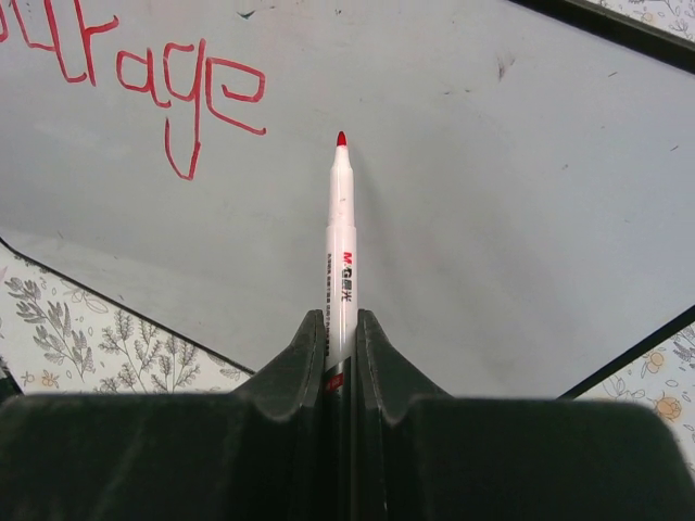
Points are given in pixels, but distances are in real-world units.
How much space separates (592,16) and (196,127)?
0.518ft

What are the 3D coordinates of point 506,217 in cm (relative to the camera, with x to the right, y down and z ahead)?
(6.3, -1.9, 16.9)

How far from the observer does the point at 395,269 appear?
0.208 meters

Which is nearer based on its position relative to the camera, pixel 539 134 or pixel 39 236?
pixel 539 134

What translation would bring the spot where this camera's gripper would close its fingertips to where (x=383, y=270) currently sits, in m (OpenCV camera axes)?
(0.019, -0.016, 0.063)

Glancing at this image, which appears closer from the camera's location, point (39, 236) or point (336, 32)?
point (336, 32)

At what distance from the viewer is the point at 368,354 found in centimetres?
9.9

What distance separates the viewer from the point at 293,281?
0.248 meters

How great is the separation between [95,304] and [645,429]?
397mm

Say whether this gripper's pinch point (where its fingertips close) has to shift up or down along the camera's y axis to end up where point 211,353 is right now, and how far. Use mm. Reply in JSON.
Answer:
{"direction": "down", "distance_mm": 52}

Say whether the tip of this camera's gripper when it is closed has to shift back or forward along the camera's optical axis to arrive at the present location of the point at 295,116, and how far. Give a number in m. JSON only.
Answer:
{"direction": "forward", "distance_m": 0.023}

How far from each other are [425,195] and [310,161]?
0.169 ft

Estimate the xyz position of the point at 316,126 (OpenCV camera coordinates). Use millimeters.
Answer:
(-13, -56, 171)

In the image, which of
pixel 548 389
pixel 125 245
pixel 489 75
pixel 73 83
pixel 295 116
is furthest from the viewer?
pixel 125 245

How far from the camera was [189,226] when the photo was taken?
246mm

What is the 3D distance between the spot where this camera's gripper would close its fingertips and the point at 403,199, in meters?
0.061

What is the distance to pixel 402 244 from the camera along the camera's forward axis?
19.6cm

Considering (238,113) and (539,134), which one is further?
(238,113)

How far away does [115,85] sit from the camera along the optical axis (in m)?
0.195

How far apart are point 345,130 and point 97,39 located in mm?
117

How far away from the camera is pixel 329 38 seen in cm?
14.7

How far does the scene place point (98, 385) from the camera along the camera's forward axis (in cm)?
33.9

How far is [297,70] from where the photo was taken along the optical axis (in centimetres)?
15.8

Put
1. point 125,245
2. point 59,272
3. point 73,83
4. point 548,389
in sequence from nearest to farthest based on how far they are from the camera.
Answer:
point 73,83 → point 548,389 → point 125,245 → point 59,272

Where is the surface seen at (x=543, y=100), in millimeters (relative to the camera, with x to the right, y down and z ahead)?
(63, -53, 137)

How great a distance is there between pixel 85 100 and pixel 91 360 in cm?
22.2

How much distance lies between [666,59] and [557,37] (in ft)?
0.098
